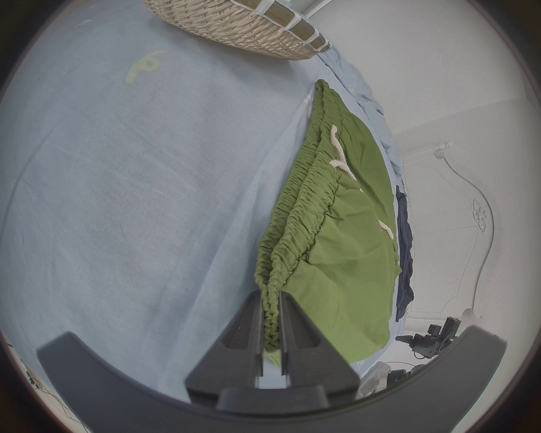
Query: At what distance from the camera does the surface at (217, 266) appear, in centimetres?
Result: It's roughly 8.0cm from the lens.
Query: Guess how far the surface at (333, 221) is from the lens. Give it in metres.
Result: It's 0.115m away.
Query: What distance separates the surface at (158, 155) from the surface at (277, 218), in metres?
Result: It comes to 0.087m.
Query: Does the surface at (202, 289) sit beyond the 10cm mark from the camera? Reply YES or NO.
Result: NO
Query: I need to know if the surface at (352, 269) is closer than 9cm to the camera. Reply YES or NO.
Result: NO
